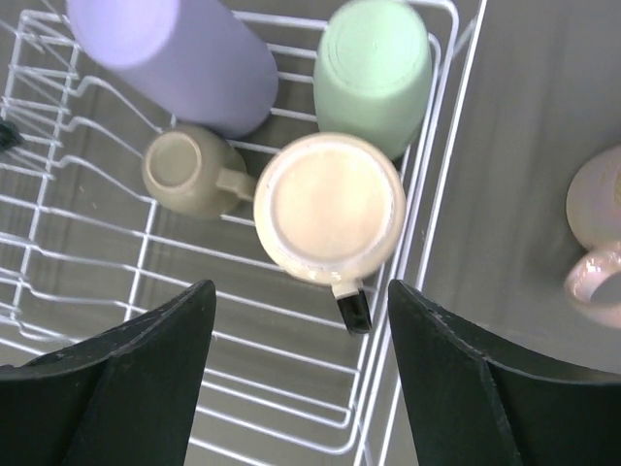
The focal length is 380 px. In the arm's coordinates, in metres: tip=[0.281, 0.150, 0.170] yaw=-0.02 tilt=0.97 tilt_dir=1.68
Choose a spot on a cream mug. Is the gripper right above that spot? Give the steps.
Cream mug: at (594, 194)
Where the gripper would land: (321, 283)
Gap right in the image ≈ 0.168 m
Gap up in the image ≈ 0.054 m
Image right, in the arm's axes = (cos(yaw), sin(yaw)) = (cos(-0.02), sin(-0.02)) = (1.000, -0.020)
Image up, in the arm's axes = (-sin(yaw), cos(yaw)) = (0.020, 1.000)
Move = gap right · image right + gap up · image up = 0.168 · (1.000, -0.020) + 0.054 · (0.020, 1.000) = (0.169, 0.051) m
Target = tip + move = (0.281, 0.150) + (0.169, 0.051) = (0.450, 0.201) m
Length of the move = √(0.169² + 0.051²) = 0.177 m
Lined up (within 0.02 m)? 0.177 ≥ 0.02, so no
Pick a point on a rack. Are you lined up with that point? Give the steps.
Rack: at (289, 388)
Where the gripper would land: (321, 283)
Gap right in the image ≈ -0.042 m
Gap up in the image ≈ -0.089 m
Image right, in the arm's axes = (cos(yaw), sin(yaw)) = (cos(-0.02), sin(-0.02)) = (1.000, -0.020)
Image up, in the arm's axes = (-sin(yaw), cos(yaw)) = (0.020, 1.000)
Move = gap right · image right + gap up · image up = -0.042 · (1.000, -0.020) + (-0.089) · (0.020, 1.000) = (-0.044, -0.088) m
Target = tip + move = (0.281, 0.150) + (-0.044, -0.088) = (0.237, 0.062) m
Length of the move = √((-0.044)² + (-0.088)²) = 0.098 m
Lined up (within 0.02 m)? 0.098 ≥ 0.02, so no
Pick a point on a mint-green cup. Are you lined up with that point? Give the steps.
Mint-green cup: at (372, 77)
Where the gripper would land: (321, 283)
Gap right in the image ≈ 0.028 m
Gap up in the image ≈ 0.100 m
Image right, in the arm's axes = (cos(yaw), sin(yaw)) = (cos(-0.02), sin(-0.02)) = (1.000, -0.020)
Image up, in the arm's axes = (-sin(yaw), cos(yaw)) = (0.020, 1.000)
Move = gap right · image right + gap up · image up = 0.028 · (1.000, -0.020) + 0.100 · (0.020, 1.000) = (0.030, 0.099) m
Target = tip + move = (0.281, 0.150) + (0.030, 0.099) = (0.311, 0.249) m
Length of the move = √(0.030² + 0.099²) = 0.103 m
Lined up (within 0.02 m)? 0.103 ≥ 0.02, so no
